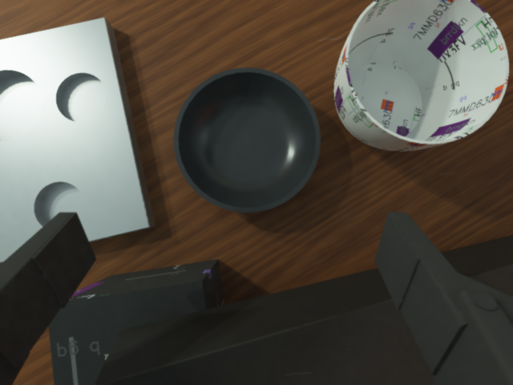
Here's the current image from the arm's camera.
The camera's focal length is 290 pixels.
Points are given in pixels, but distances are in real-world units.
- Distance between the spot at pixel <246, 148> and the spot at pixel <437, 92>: 13 cm
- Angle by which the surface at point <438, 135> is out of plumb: 12°
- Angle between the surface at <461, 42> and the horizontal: 83°
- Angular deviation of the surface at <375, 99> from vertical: 90°
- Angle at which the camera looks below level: 86°
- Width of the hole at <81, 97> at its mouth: 3 cm
